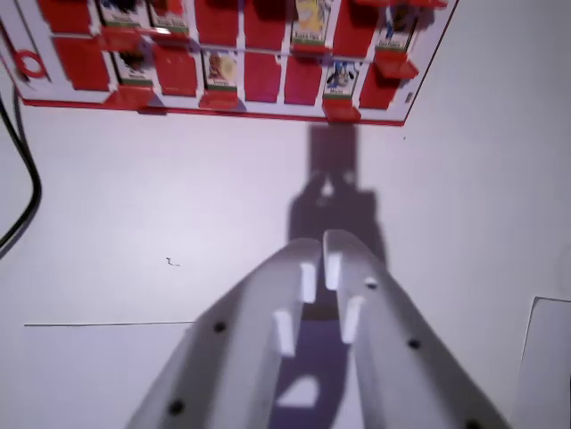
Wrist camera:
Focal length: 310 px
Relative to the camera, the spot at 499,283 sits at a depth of 30.2 cm.
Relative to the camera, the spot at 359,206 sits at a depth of 28.2 cm.
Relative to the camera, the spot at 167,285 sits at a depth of 26.1 cm.
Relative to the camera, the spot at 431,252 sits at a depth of 29.2 cm.
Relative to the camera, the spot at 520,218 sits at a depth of 30.4 cm.
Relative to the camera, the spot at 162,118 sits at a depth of 25.8 cm.
